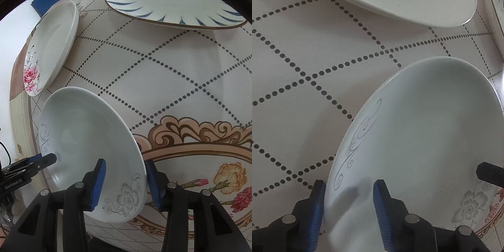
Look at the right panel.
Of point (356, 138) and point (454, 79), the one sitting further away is point (454, 79).
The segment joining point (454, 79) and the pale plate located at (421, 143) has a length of 0.061 meters.
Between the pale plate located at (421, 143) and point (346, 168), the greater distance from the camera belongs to the pale plate located at (421, 143).
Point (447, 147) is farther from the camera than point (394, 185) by 0.022 meters.
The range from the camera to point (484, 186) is 0.181 meters.
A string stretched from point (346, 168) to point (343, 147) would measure 0.015 meters.
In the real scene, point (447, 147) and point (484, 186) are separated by 0.081 meters, point to point.
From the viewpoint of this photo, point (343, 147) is 0.098 meters away.
